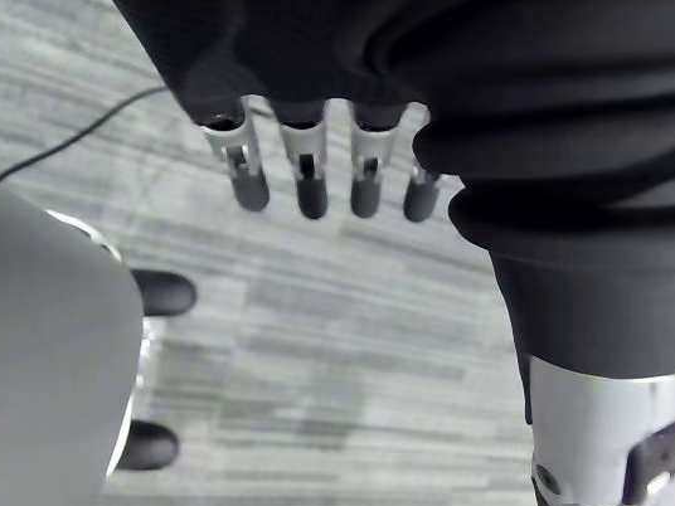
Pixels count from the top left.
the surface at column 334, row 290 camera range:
66.5cm
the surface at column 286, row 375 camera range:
62.6cm
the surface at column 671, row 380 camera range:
5.9cm
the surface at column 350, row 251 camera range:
67.9cm
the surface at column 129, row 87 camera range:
56.8cm
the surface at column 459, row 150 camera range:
6.1cm
